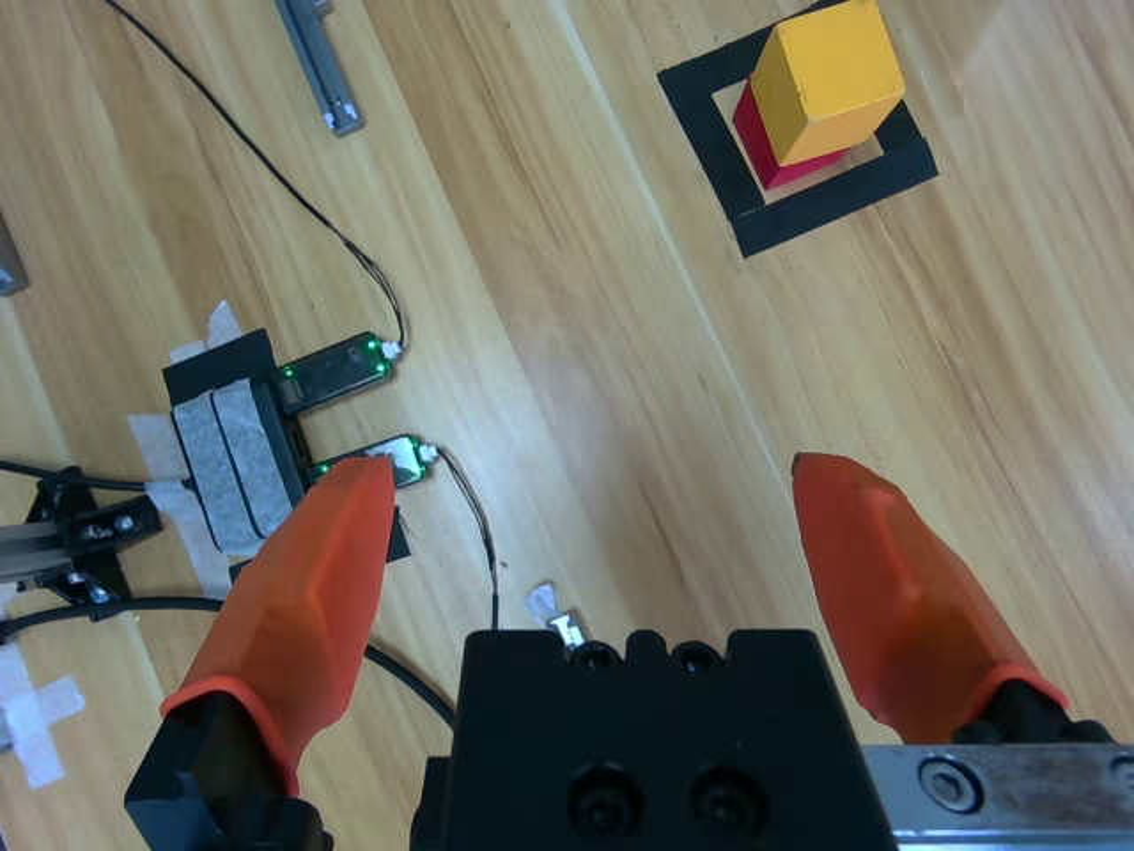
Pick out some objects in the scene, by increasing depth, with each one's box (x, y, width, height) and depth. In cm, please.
- gray metal rail: [863, 745, 271, 106]; 7.2 cm
- yellow block: [751, 0, 154, 165]; 25.6 cm
- red block: [734, 83, 111, 107]; 32.2 cm
- black metal bracket: [21, 480, 142, 126]; 32.2 cm
- black square frame: [657, 25, 282, 232]; 33.2 cm

